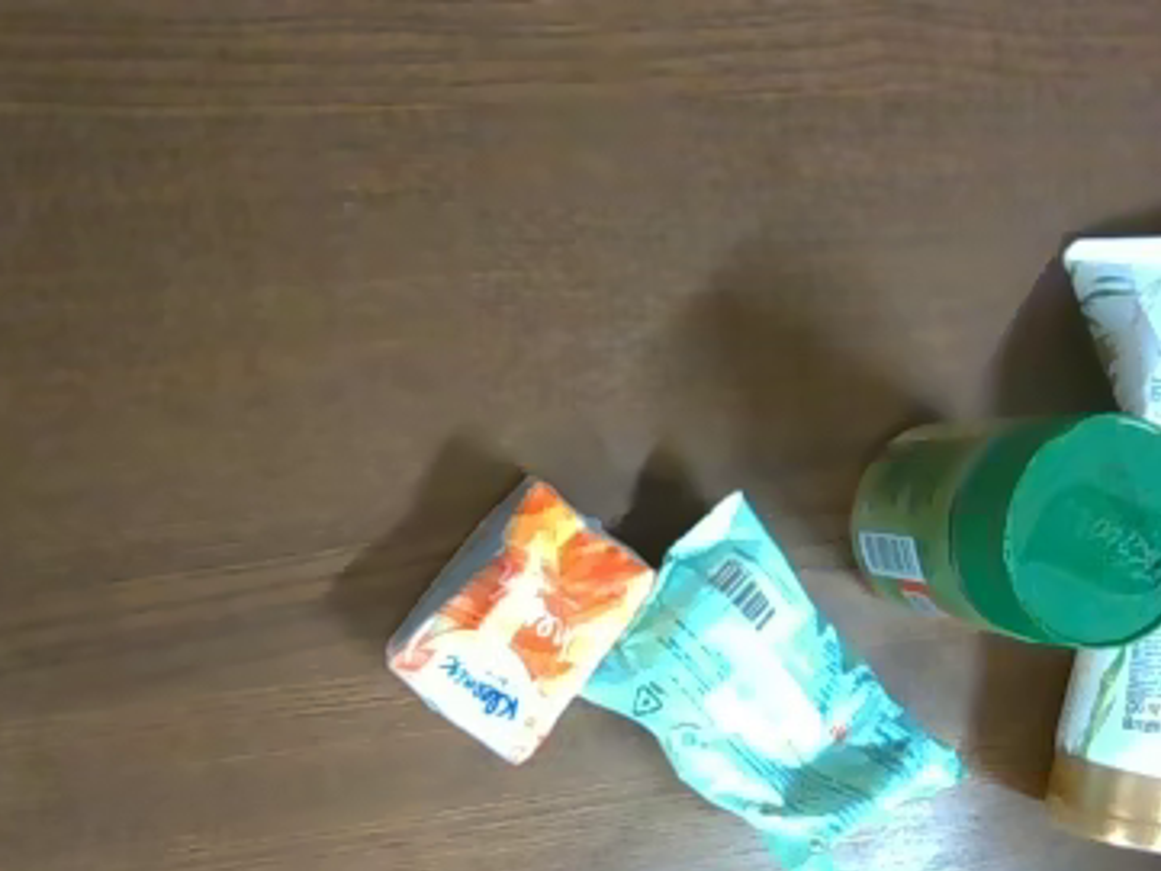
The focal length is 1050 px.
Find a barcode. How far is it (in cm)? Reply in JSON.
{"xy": [882, 547], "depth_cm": 34.2}
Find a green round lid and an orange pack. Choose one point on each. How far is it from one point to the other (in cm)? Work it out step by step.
Green round lid: pixel (1075, 502), depth ~ 28.7 cm
Orange pack: pixel (532, 599), depth ~ 31.7 cm
Gap across the image ~ 15.1 cm
Depth gap = 31.7 - 28.7 = 3.0 cm
Total distance = sqrt(gap across the image**2 + depth gap**2) = sqrt(15.1**2 + 3.0**2) = 15.4 cm
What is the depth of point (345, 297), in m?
0.329
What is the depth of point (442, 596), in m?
0.325
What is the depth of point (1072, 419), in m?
0.287
